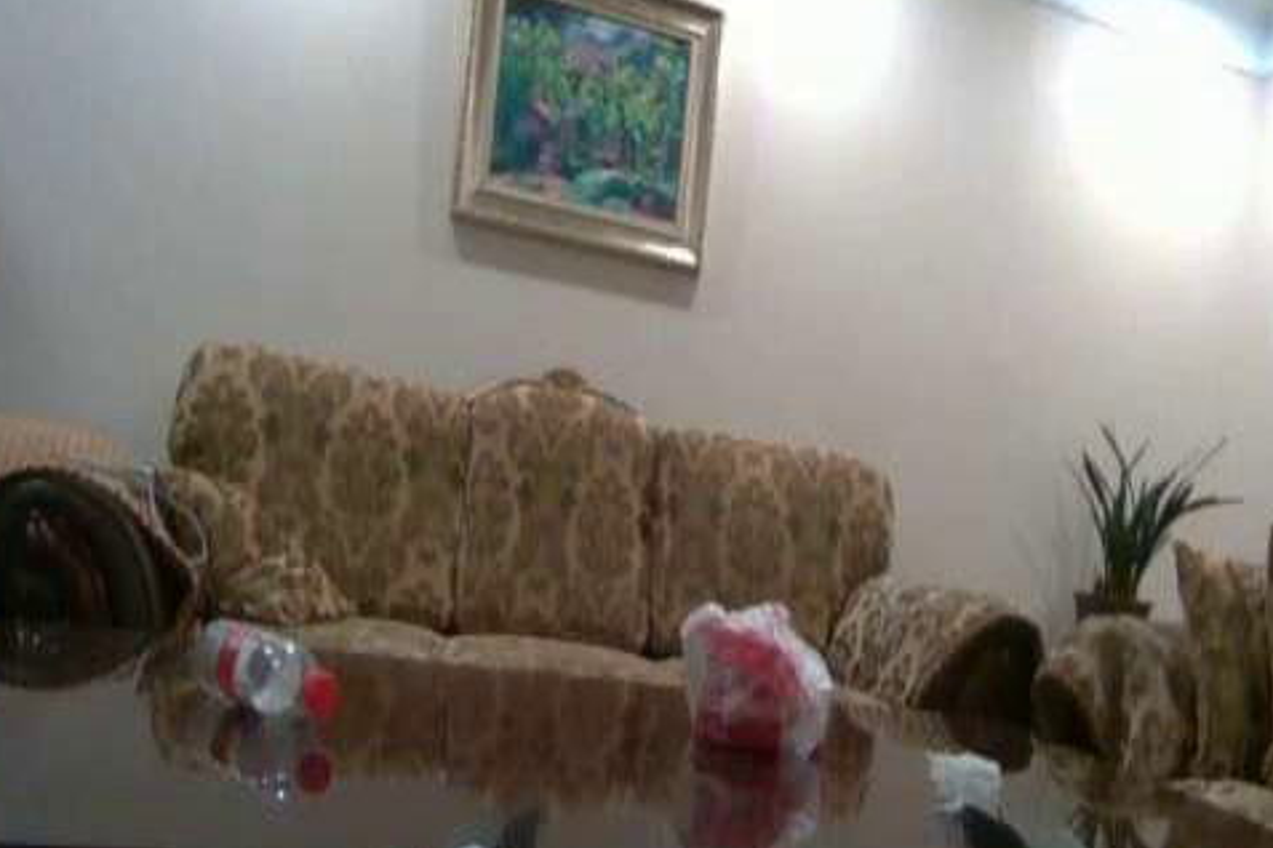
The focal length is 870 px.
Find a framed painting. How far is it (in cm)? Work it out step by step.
Position in the image: (591, 92)
Edge pixels: (464, 90), (713, 117)
Apparent size = sqrt((713 - 464)^2 + (117 - 90)^2) = 250 px
Physical size: about 79.6 cm
Distance = focal length * physical size / apparent size = 870 * 79.6 / 250 = 277.0 cm
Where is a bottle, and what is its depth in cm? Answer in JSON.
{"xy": [252, 665], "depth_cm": 91.6}
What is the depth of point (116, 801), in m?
0.654
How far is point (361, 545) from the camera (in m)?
2.308
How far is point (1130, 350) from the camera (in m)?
3.332
